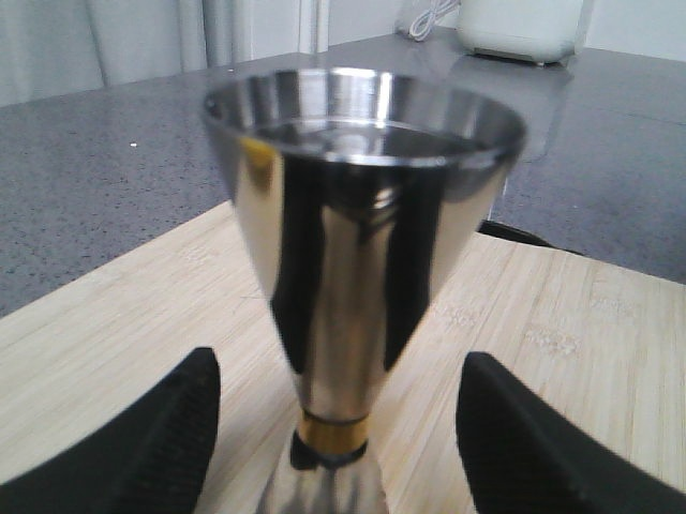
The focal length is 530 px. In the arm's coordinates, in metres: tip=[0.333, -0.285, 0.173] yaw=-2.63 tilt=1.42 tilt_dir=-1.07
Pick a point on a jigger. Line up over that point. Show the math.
Jigger: at (359, 237)
Spot straight below the gripper: (341, 385)
Error right in the image ≈ -0.001 m
Error up in the image ≈ -0.026 m (measured parallel to the ground, though from here the point appears above the landing spot)
Image right, in the arm's axes = (cos(yaw), sin(yaw)) = (cos(-2.63), sin(-2.63)) = (-0.872, -0.490)
Image up, in the arm's axes = (-sin(yaw), cos(yaw)) = (0.490, -0.872)
Move = error right × image right + error up × image up = -0.001 × (-0.872, -0.490) + (-0.026) × (0.490, -0.872) = (-0.012, 0.023) m
Goal = tip + move = (0.333, -0.285) + (-0.012, 0.023) = (0.321, -0.262) m
Distance to move = √((-0.012)² + 0.023²) = 0.026 m
Lined up before moving (within 0.02 m)? 0.026 ≥ 0.02, so no
